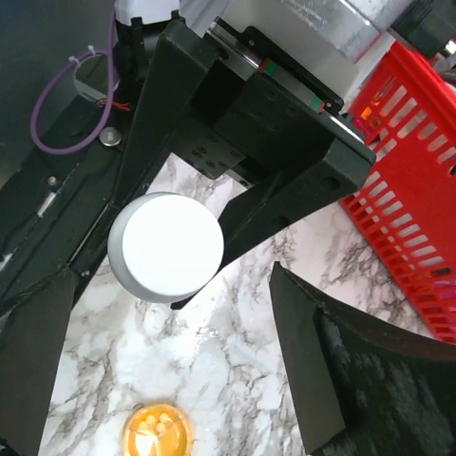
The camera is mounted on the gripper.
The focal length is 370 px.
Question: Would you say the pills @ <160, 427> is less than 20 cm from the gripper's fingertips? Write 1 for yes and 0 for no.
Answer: 0

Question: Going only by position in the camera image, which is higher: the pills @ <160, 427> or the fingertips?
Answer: the fingertips

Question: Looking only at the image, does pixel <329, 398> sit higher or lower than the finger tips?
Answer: lower

